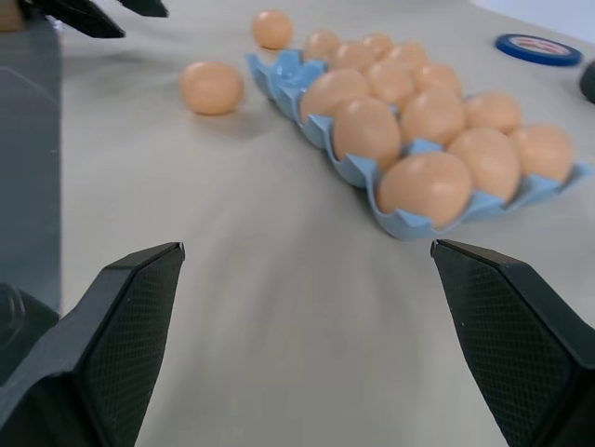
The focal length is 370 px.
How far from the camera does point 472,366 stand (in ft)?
0.272

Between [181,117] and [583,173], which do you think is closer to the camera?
[583,173]

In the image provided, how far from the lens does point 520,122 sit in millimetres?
240

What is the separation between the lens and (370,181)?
197mm

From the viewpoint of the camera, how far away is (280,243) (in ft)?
0.647

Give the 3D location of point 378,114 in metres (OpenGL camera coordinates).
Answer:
(0.049, 0.062, -0.208)

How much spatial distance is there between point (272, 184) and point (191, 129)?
8.5 cm

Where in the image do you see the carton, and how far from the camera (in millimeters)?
(358, 172), 205 millimeters

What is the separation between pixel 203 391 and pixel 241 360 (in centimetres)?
1.9

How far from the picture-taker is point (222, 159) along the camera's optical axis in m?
0.251

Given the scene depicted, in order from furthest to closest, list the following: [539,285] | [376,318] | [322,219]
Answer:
1. [322,219]
2. [376,318]
3. [539,285]

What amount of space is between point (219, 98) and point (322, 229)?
0.450 ft

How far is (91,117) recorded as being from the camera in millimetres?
274

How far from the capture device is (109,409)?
0.060 metres

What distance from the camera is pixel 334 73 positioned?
0.786ft

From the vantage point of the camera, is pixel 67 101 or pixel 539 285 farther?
pixel 67 101

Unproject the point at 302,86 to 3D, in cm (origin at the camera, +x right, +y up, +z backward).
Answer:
(0.8, 10.8, -29.0)

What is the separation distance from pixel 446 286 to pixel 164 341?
74 mm
